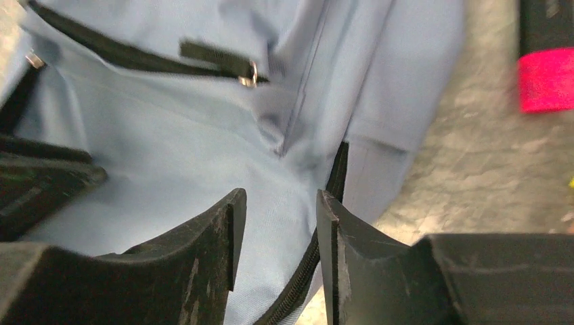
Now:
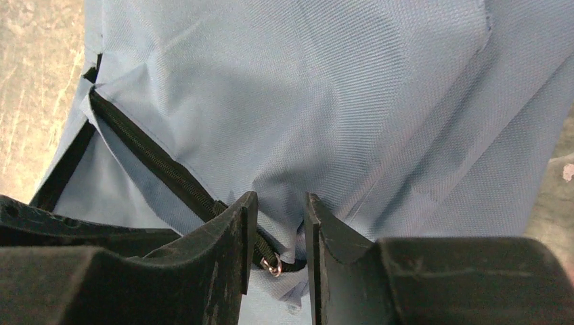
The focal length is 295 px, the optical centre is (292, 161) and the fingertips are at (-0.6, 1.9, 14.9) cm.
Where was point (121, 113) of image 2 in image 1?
[65, 19]
